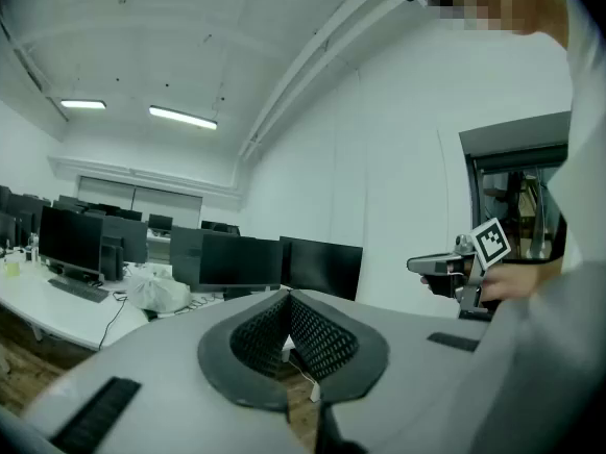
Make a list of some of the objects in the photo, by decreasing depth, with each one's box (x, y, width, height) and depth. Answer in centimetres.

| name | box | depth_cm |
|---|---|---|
| black computer monitor | [148, 213, 25, 19] | 286.0 |
| black computer monitor | [281, 237, 82, 64] | 94.5 |
| black computer monitor | [199, 234, 84, 54] | 93.1 |
| white plastic bag | [127, 263, 64, 50] | 60.3 |

